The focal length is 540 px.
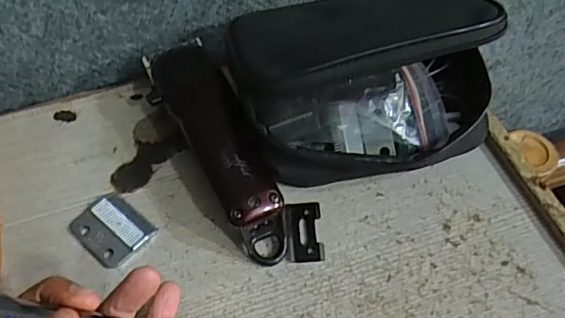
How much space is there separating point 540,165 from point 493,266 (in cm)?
38.4

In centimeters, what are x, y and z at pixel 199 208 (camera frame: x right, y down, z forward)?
(-5.4, 3.2, 34.9)

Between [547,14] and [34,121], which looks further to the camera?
[547,14]

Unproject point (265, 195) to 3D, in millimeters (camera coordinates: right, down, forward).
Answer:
(-10, 21, 312)

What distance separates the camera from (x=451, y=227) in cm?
33.3

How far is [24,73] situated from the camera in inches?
16.52

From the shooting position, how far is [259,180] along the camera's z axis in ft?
1.03

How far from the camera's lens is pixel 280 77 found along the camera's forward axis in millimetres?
289

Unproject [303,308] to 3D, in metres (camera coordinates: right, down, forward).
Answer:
(0.012, 0.085, 0.307)

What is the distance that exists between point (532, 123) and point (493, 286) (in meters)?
0.49

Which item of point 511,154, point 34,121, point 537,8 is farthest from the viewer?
point 537,8

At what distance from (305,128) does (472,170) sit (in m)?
0.12

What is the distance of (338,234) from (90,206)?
162 millimetres

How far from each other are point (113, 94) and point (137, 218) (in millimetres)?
115

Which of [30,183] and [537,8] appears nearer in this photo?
[30,183]

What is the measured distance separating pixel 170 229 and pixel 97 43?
173 millimetres

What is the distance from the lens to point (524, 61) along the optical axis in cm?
62.1

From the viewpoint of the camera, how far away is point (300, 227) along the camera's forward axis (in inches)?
13.28

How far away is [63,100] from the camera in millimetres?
405

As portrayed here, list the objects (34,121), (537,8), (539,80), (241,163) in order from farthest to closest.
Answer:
1. (539,80)
2. (537,8)
3. (34,121)
4. (241,163)

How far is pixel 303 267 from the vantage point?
0.32 meters

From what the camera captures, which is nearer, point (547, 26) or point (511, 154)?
point (511, 154)

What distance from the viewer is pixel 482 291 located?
12.12 inches
